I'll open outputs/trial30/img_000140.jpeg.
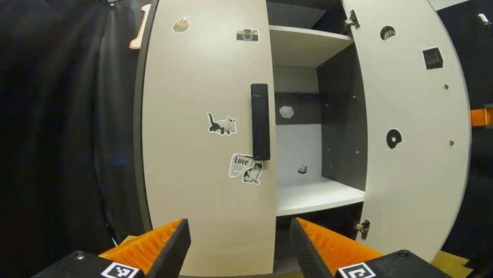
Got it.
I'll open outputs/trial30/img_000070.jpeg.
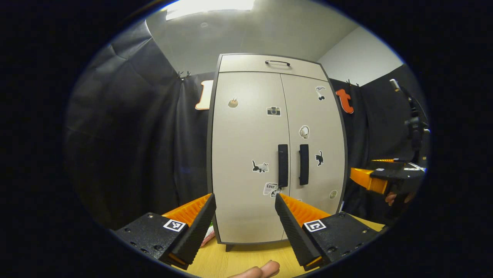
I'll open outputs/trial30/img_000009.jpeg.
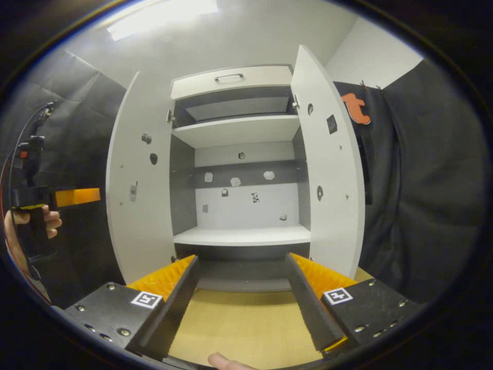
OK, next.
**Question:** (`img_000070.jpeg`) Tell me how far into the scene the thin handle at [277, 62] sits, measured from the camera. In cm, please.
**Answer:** 44.3 cm

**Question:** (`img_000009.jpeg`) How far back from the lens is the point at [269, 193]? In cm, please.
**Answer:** 79.5 cm

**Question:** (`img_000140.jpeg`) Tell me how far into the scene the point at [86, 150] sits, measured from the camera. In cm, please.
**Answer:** 65.7 cm

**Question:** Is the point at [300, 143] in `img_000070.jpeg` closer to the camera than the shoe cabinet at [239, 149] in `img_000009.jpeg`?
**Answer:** yes

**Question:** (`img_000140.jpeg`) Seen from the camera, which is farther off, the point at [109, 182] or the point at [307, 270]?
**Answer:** the point at [109, 182]

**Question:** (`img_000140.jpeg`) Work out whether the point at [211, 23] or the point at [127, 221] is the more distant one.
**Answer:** the point at [127, 221]

